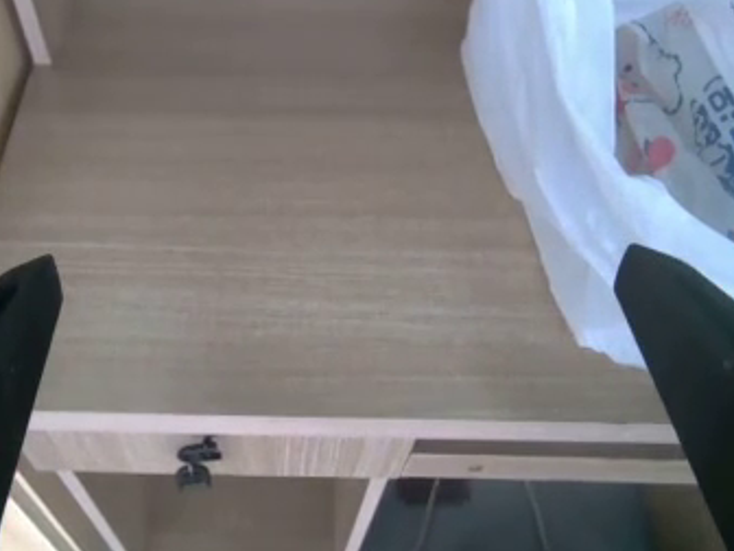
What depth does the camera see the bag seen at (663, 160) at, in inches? 22.0 inches
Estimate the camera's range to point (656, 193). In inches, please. 15.2 inches
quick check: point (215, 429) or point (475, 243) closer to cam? point (215, 429)
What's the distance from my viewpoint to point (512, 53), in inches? 19.9 inches
